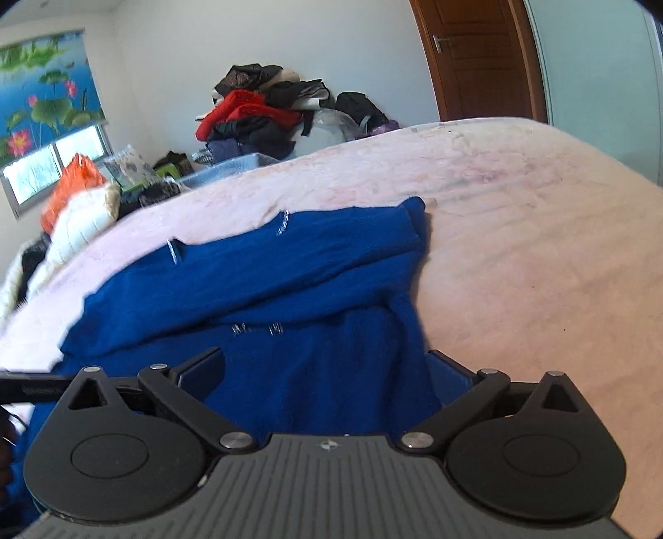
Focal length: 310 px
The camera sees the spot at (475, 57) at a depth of 1.66 m.
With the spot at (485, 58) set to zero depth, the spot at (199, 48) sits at 0.31 m.
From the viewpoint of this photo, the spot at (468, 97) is 1.86 m away.
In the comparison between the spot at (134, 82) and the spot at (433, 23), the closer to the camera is the spot at (433, 23).
